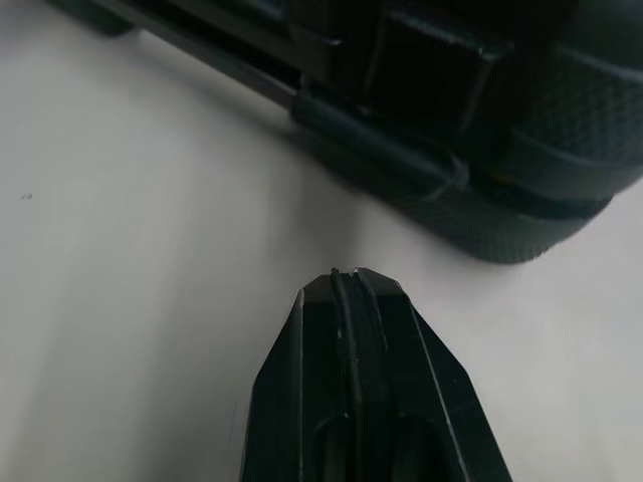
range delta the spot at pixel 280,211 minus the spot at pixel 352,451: 4.9 centimeters
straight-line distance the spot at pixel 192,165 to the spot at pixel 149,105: 2.9 centimeters
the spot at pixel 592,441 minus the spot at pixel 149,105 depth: -4.5 centimeters
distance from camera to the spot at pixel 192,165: 11.4 centimeters
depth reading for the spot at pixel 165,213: 10.9 centimeters
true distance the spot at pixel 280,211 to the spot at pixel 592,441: 8.7 centimeters
